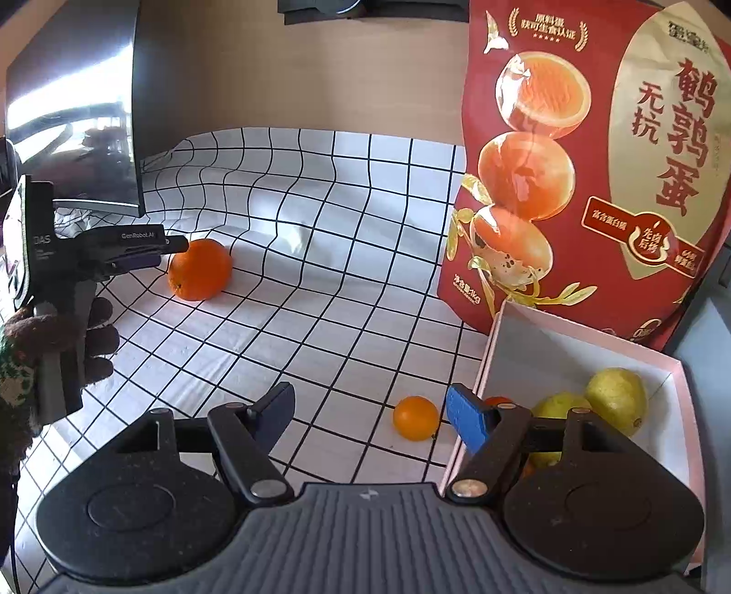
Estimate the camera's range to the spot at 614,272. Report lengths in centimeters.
22.0 centimeters.
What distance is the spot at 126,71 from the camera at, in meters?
0.246 meters.
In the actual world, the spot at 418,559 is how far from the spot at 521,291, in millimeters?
274 millimeters.
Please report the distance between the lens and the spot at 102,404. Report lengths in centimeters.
24.5 centimeters.
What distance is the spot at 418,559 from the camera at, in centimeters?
4.0 centimeters.
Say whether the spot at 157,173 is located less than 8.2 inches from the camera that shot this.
No.
